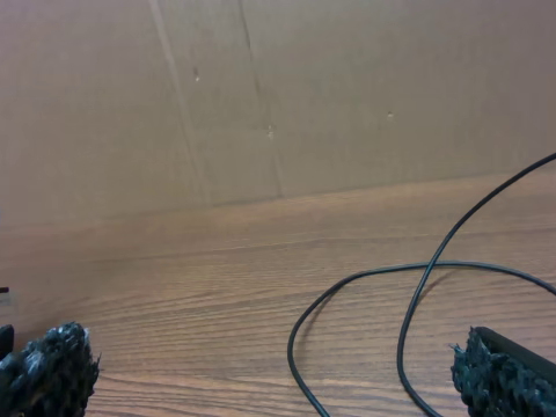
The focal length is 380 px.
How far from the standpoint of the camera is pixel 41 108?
0.685m

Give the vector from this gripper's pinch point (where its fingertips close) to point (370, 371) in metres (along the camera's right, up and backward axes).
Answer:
(0.074, -0.098, -0.210)

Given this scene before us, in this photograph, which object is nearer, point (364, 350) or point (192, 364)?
point (364, 350)

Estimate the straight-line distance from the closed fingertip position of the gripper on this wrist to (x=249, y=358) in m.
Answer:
0.271

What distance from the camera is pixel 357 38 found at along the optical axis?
528 millimetres

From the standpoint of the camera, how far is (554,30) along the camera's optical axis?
18.52 inches

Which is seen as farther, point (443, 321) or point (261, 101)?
point (261, 101)

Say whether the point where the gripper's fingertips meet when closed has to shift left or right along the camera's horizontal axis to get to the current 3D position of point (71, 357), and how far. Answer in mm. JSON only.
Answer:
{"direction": "left", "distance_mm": 47}

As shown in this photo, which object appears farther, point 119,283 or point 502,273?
point 119,283

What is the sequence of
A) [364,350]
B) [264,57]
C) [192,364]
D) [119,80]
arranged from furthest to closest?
[119,80]
[264,57]
[192,364]
[364,350]

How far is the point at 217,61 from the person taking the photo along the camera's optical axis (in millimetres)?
585

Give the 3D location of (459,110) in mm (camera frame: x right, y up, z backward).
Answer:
(263, 142, -538)

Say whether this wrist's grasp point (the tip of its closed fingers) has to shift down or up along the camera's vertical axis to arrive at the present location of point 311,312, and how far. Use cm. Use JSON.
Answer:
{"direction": "down", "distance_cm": 7.1}

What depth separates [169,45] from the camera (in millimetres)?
589

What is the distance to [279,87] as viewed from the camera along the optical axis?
0.582 m

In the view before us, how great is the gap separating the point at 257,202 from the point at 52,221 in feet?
1.511

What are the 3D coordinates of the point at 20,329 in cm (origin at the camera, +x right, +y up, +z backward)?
(-32.0, -15.0, -46.9)

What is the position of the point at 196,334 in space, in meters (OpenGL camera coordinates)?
(-0.085, -0.130, -0.391)

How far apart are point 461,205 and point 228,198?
0.382 m

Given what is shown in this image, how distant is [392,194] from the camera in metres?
0.577

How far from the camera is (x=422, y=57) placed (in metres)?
0.519

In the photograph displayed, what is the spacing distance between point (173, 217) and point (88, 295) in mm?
218

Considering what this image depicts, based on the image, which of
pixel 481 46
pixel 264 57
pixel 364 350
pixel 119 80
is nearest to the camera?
pixel 364 350

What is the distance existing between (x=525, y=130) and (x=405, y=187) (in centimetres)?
18.2

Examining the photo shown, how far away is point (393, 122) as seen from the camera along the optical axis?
0.565 m

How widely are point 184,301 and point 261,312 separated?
104 mm

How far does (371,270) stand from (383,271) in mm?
14
